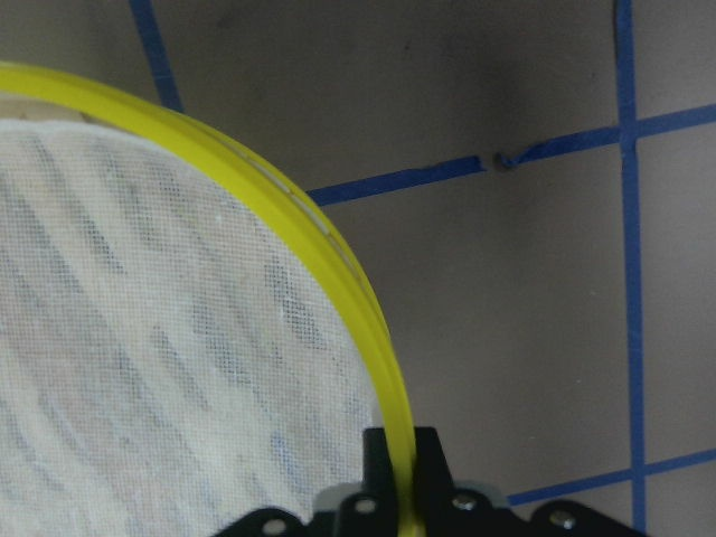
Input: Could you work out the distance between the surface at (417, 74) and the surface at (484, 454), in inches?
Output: about 9.8 in
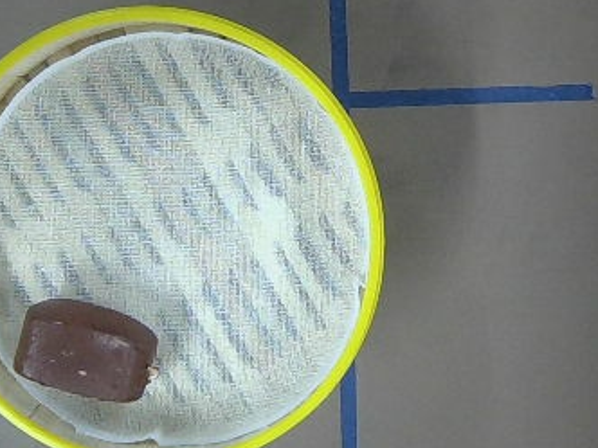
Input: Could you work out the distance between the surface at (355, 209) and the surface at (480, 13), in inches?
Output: about 6.4 in
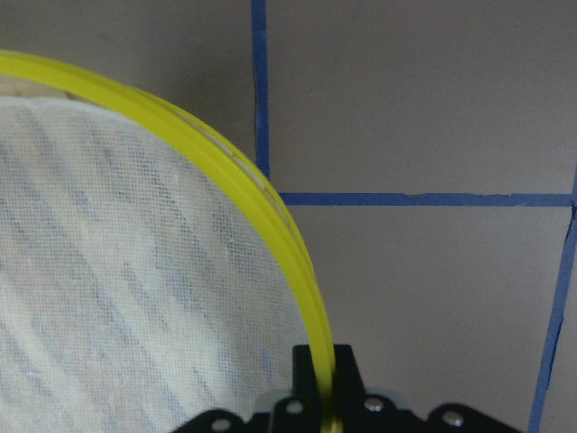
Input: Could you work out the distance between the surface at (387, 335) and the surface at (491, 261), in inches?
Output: about 4.1 in
